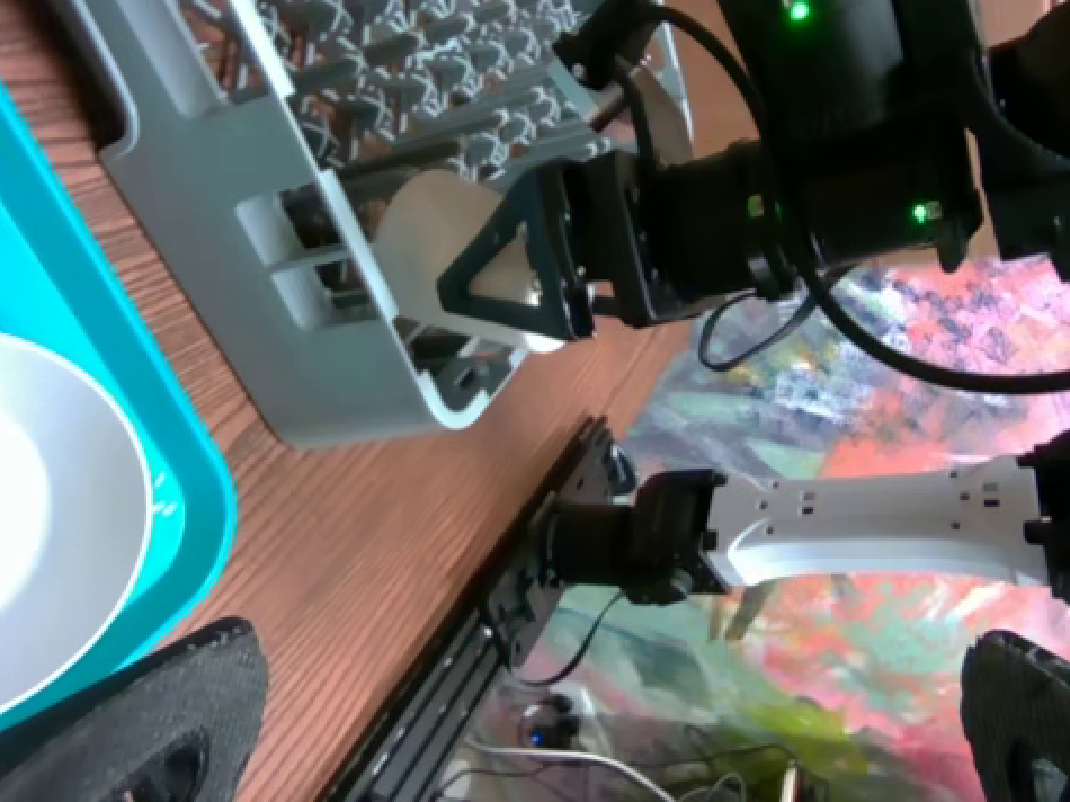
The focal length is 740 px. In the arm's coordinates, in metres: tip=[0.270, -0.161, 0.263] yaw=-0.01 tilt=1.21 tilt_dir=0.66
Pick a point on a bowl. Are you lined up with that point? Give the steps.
Bowl: at (21, 474)
Where the gripper would land if lowered straight down: left of the picture
Error right in the picture ≈ 0.055 m
Error up in the picture ≈ 0.032 m
Picture right, in the arm's axes = (cos(yaw), sin(yaw)) = (cos(-0.01), sin(-0.01)) = (1.000, -0.010)
Picture up, in the arm's axes = (-sin(yaw), cos(yaw)) = (0.010, 1.000)
Move = error right × picture right + error up × picture up = 0.055 × (1.000, -0.010) + 0.032 × (0.010, 1.000) = (0.055, 0.031) m
New position = tip + move = (0.270, -0.161) + (0.055, 0.031) = (0.325, -0.130) m
Distance to move = √(0.055² + 0.031²) = 0.063 m
Lined up (within 0.02 m)? 0.063 ≥ 0.02, so no
